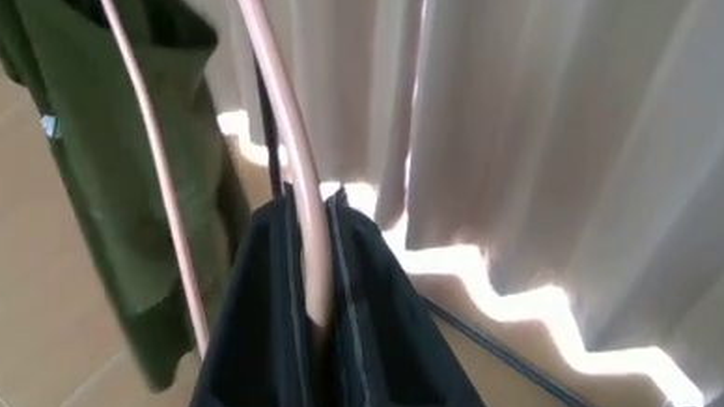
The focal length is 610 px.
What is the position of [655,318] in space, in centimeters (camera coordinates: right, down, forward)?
(47.5, 19.1, 106.0)

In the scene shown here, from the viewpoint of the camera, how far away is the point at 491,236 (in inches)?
45.39

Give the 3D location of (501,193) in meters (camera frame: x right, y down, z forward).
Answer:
(0.228, -0.015, 1.063)

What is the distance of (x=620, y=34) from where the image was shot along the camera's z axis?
73.4 centimetres

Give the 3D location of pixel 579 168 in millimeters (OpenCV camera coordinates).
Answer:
(301, -46, 912)

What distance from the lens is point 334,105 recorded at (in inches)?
42.08

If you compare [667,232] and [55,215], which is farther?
[55,215]

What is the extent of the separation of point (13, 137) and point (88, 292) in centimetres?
53.7

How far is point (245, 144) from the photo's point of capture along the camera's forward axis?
138.2 cm

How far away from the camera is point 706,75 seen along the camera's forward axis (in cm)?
73.5

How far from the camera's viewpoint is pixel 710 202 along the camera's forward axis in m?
0.856

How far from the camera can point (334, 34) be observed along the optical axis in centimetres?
94.0

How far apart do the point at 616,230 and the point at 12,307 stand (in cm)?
114.9

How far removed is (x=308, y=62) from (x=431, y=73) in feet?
0.759

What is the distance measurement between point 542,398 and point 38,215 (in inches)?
43.92

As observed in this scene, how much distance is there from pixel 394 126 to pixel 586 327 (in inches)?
19.11

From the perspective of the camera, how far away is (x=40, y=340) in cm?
112.8

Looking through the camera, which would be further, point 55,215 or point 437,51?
point 55,215

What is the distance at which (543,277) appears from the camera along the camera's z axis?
112.7 cm

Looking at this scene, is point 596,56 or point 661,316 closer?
point 596,56

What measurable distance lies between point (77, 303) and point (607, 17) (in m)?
1.048
